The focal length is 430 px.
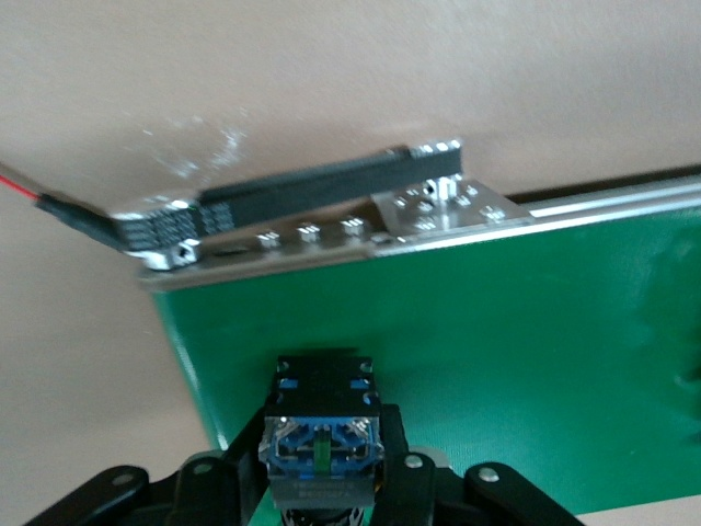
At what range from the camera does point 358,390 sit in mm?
131

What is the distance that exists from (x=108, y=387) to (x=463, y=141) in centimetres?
22.8

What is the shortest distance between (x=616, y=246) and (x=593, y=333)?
0.117 feet

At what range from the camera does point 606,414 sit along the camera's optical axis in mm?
177

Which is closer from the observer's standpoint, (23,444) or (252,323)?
(252,323)

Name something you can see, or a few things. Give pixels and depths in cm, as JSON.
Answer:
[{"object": "button", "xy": [320, 444], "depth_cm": 12.2}]

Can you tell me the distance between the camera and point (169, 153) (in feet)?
0.615

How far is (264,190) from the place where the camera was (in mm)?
147

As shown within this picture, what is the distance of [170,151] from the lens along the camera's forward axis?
0.187m

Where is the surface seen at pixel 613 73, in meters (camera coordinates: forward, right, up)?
(0.190, 0.117, 0.087)

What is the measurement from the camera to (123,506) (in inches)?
3.88

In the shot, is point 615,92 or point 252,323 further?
point 615,92

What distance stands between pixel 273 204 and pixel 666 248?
0.140m

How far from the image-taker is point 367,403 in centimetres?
12.7

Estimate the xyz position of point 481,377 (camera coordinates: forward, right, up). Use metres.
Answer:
(0.165, 0.050, -0.043)

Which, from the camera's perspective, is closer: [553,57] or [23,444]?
[553,57]

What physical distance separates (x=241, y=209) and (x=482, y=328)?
0.313 feet

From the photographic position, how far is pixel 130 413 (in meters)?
0.242
